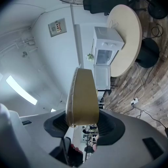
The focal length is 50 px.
The container @ (82,95) and the microwave @ (107,42) are 0.47 metres apart.
The surface at (110,92) and the surface at (45,83) are 3.35 metres apart.
The surface at (55,43) and the surface at (108,99) are 3.52 metres apart.
The surface at (38,95) and the surface at (124,67) are 2.93 metres apart.
The z-distance from the camera to the surface at (55,43) is 1.19 metres.
